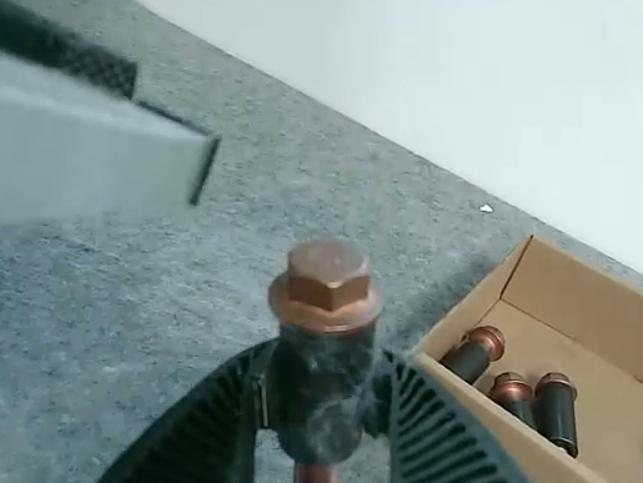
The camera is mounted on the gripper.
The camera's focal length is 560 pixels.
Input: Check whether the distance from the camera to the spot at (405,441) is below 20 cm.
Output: Yes.
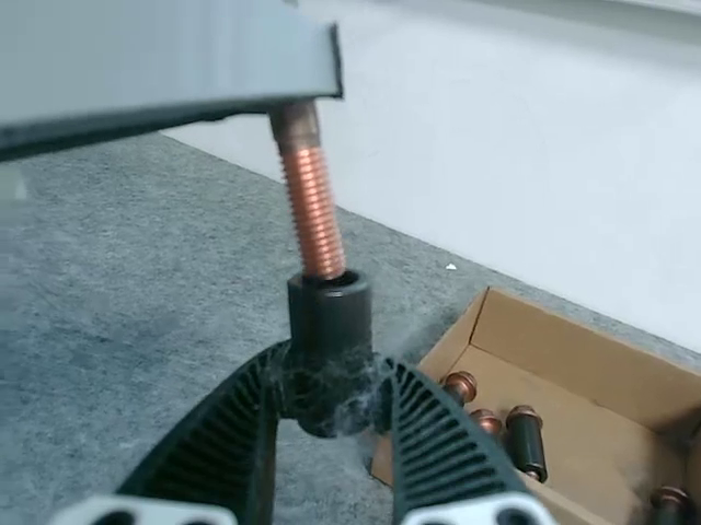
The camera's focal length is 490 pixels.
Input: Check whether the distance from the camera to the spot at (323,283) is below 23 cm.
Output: Yes.
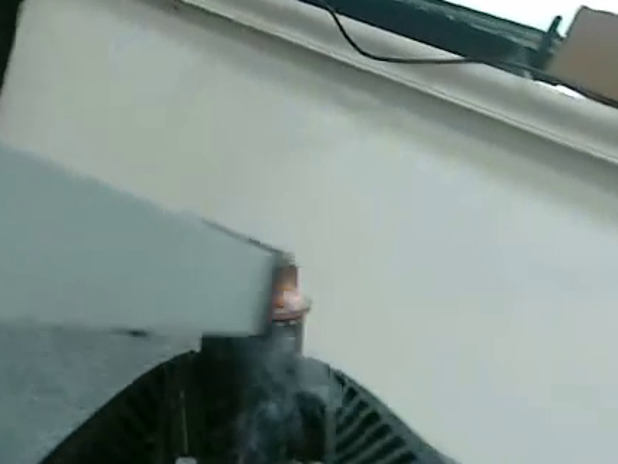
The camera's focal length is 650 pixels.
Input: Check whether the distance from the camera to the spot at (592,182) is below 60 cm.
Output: Yes.
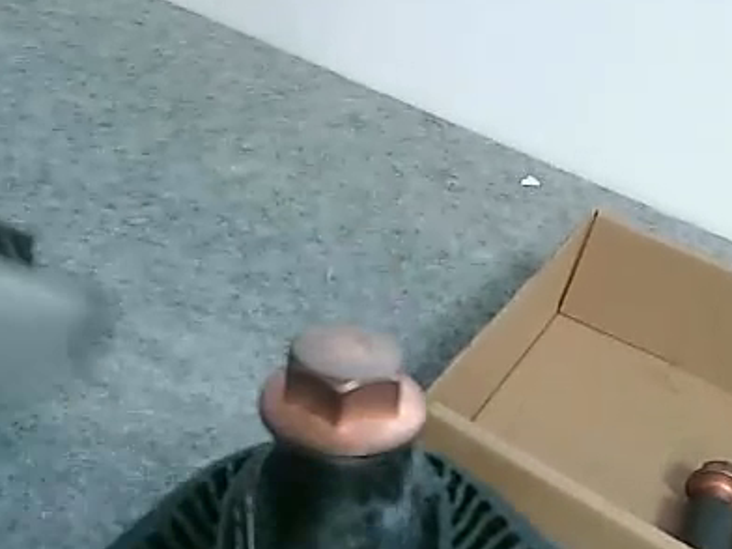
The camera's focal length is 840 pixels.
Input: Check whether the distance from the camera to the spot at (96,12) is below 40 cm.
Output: No.
